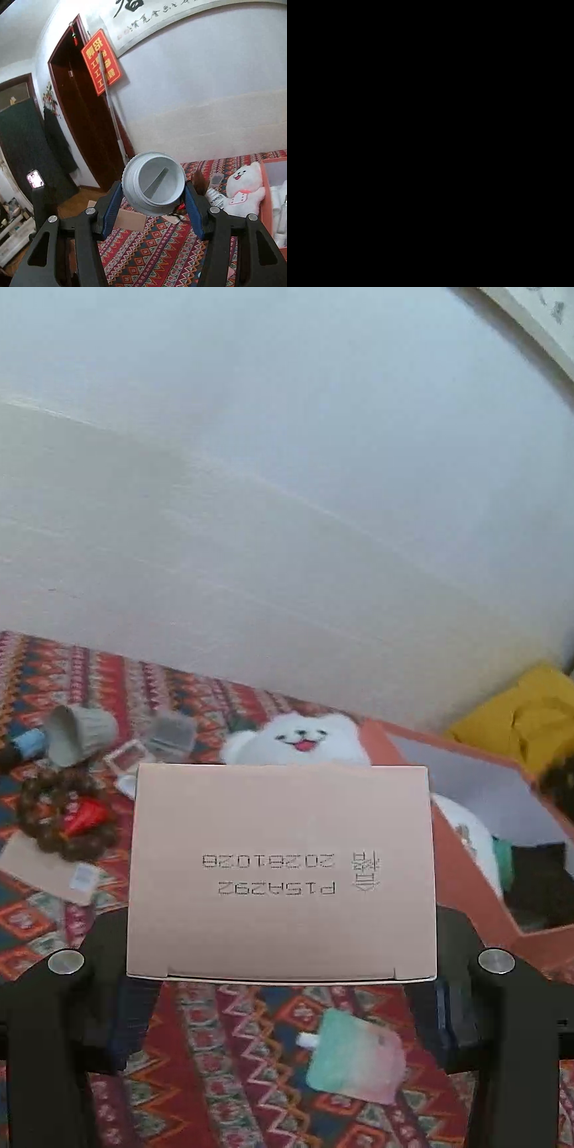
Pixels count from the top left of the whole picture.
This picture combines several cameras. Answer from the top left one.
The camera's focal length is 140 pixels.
Q: Depth reading at the white ribbed cap at pixel (154,186)? Report lengths in cm. Round it. Number only.
A: 11
Q: Please determine how far apart the surface at (225,126) and the white ribbed cap at pixel (154,186) are. Report lengths in cm. Round it. Number only.
A: 71
Q: If you measured from the camera, would the white plush bear at pixel (245,191) or the surface at (234,52) be closer?
A: white plush bear at pixel (245,191)
